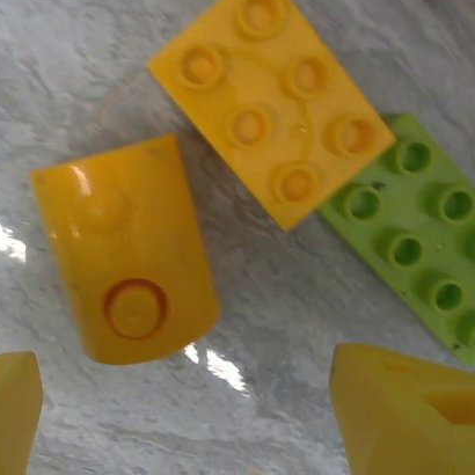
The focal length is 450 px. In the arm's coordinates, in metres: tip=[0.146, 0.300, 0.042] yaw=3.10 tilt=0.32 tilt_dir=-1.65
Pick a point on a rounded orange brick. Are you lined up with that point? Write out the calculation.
Rounded orange brick: at (126, 255)
Going straight down, the gripper lands at: (185, 365)
Offset right in the picture: about -0.011 m
Offset up in the picture: about 0.025 m
Picture right, in the arm's axes = (cos(yaw), sin(yaw)) = (cos(3.10), sin(3.10)) = (-0.999, 0.042)
Picture up, in the arm's axes = (-sin(yaw), cos(yaw)) = (-0.042, -0.999)
Move = offset right * picture right + offset up * picture up = -0.011 * (-0.999, 0.042) + 0.025 * (-0.042, -0.999) = (0.010, -0.025) m
Goal = tip + move = (0.146, 0.300) + (0.010, -0.025) = (0.156, 0.275) m
Length of the move = sqrt(0.010^2 + (-0.025)^2) = 0.027 m
Lined up (within 0.02 m)? 0.027 >= 0.02, so no
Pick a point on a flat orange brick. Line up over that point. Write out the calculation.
Flat orange brick: at (283, 93)
Going straight down, the gripper lands at: (185, 365)
Offset right in the picture: about 0.022 m
Offset up in the picture: about 0.057 m
Picture right, in the arm's axes = (cos(yaw), sin(yaw)) = (cos(3.10), sin(3.10)) = (-0.999, 0.042)
Picture up, in the arm's axes = (-sin(yaw), cos(yaw)) = (-0.042, -0.999)
Move = offset right * picture right + offset up * picture up = 0.022 * (-0.999, 0.042) + 0.057 * (-0.042, -0.999) = (-0.024, -0.056) m
Goal = tip + move = (0.146, 0.300) + (-0.024, -0.056) = (0.122, 0.244) m
Length of the move = sqrt((-0.024)^2 + (-0.056)^2) = 0.061 m
Already lined up (within 0.02 m)? 0.061 >= 0.02, so no
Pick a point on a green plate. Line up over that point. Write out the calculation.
Green plate: at (433, 238)
Going straight down, the gripper lands at: (185, 365)
Offset right in the picture: about 0.062 m
Offset up in the picture: about 0.022 m
Picture right, in the arm's axes = (cos(yaw), sin(yaw)) = (cos(3.10), sin(3.10)) = (-0.999, 0.042)
Picture up, in the arm's axes = (-sin(yaw), cos(yaw)) = (-0.042, -0.999)
Move = offset right * picture right + offset up * picture up = 0.062 * (-0.999, 0.042) + 0.022 * (-0.042, -0.999) = (-0.063, -0.019) m
Goal = tip + move = (0.146, 0.300) + (-0.063, -0.019) = (0.083, 0.281) m
Length of the move = sqrt((-0.063)^2 + (-0.019)^2) = 0.066 m
Already lined up (within 0.02 m)? 0.066 >= 0.02, so no
